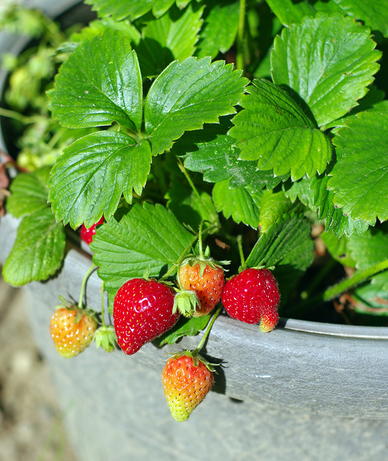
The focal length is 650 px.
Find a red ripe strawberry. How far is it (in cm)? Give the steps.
Pixel: (142, 313)
Edge pixels: (122, 350), (157, 282)
Size in the image = √((157 − 122)² + (350 − 282)²) = 76 px
Physical size ≈ 3.5 cm
Distance from the camera = focal length × physical size ÷ size in the image = 650 × 3.5 ÷ 76 = 29.9 cm
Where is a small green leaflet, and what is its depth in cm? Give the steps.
Pixel: (325, 64)
Edge pixels: (281, 33), (365, 92)
Size in the image = √((365 − 281)² + (92 − 33)²) = 103 px
Physical size ≈ 5.5 cm
Distance from the camera = focal length × physical size ÷ size in the image = 650 × 5.5 ÷ 103 = 34.7 cm
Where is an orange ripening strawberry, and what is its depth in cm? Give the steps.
Pixel: (185, 384)
Edge pixels: (179, 421), (189, 353)
Size in the image = √((189 − 179)² + (421 − 353)²) = 69 px
Physical size ≈ 3.2 cm
Distance from the camera = focal length × physical size ÷ size in the image = 650 × 3.2 ÷ 69 = 30.1 cm
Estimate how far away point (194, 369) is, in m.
0.304
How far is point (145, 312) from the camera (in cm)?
29.1
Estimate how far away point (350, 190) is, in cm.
31.3
